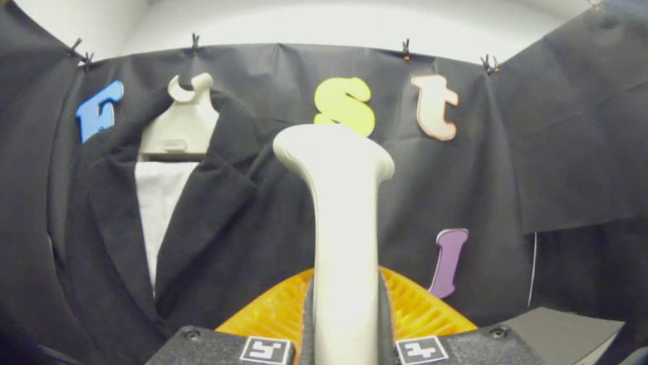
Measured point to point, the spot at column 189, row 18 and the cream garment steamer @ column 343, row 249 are 69.0 in apart.
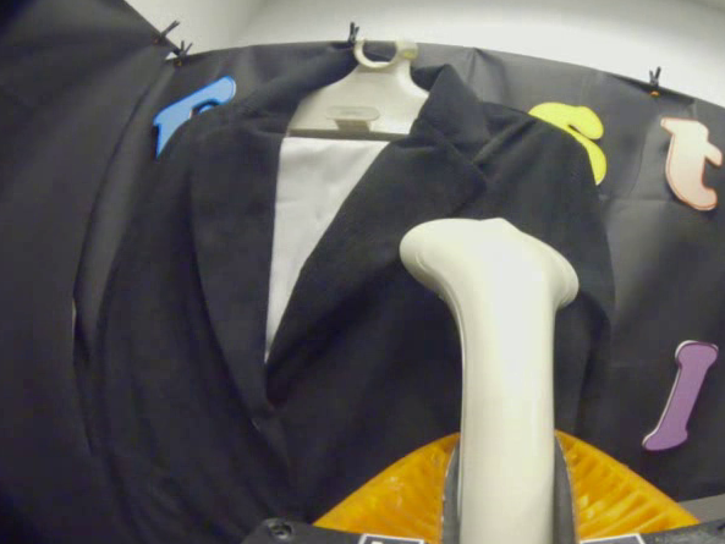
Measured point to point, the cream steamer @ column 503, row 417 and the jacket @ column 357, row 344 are 5.2 in apart.
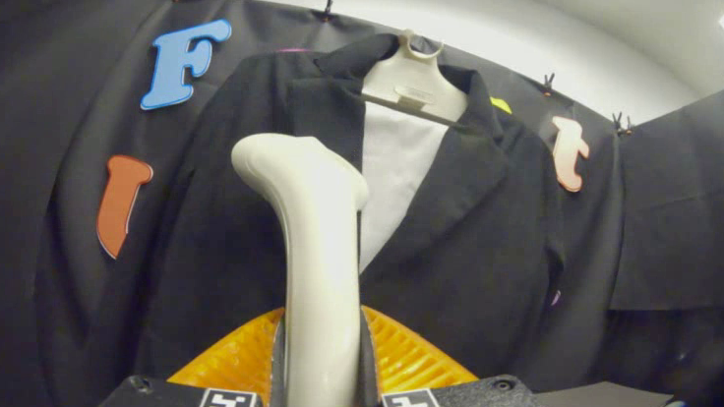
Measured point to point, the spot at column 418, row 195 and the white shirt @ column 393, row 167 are 1.6 in apart.
